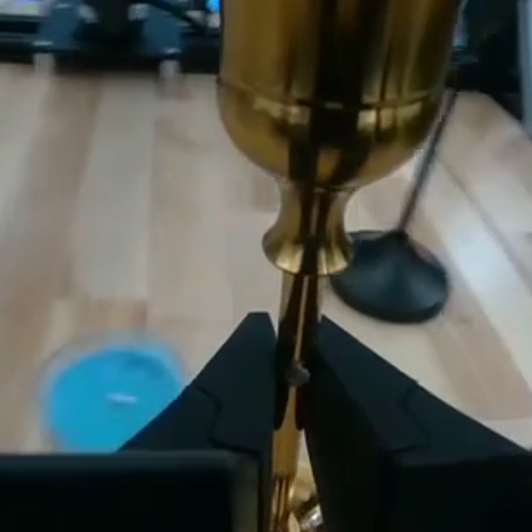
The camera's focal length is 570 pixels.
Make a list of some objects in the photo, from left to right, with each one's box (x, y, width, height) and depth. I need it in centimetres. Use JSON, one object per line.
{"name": "blue round lid", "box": [38, 336, 146, 116], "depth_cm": 19.0}
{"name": "black round stand", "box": [330, 90, 126, 233], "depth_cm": 29.3}

